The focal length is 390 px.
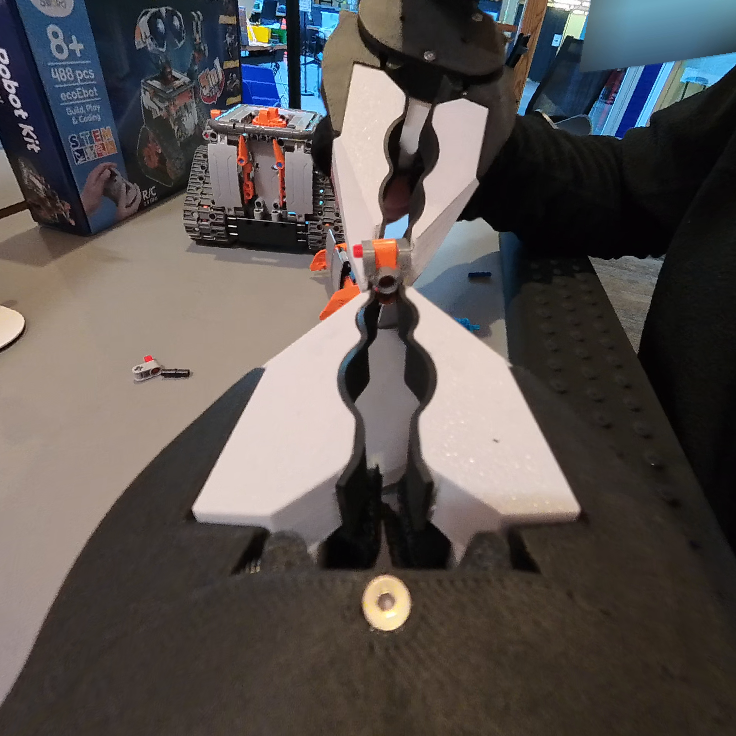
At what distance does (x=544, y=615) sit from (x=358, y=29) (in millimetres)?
219

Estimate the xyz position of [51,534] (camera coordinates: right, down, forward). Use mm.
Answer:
(-141, 72, 191)

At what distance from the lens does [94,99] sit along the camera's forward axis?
339mm

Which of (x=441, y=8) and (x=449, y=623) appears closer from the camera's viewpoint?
(x=449, y=623)

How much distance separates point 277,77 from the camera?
3.599m

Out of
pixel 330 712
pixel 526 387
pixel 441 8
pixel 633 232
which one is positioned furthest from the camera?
pixel 633 232

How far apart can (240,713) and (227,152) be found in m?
0.374

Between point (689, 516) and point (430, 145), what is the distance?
22.2 cm

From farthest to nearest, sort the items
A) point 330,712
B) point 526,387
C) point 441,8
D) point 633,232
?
point 633,232 → point 441,8 → point 526,387 → point 330,712

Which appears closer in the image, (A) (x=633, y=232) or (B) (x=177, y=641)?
(B) (x=177, y=641)

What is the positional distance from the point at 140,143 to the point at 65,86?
0.293 ft

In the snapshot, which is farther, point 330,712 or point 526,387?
point 526,387

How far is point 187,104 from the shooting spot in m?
0.445

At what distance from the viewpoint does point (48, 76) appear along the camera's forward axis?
0.298 metres

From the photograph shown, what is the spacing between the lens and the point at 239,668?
0.048 metres

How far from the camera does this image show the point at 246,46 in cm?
261.2

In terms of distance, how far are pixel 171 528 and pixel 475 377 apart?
0.214 ft

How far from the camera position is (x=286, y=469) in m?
0.073

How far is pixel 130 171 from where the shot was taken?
1.321 ft

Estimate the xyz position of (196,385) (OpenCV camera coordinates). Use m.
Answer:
(-0.110, 0.009, 0.261)

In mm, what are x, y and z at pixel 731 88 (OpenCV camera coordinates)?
(284, -219, 269)

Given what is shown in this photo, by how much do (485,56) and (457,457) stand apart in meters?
0.194

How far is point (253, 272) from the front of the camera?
1.200 ft
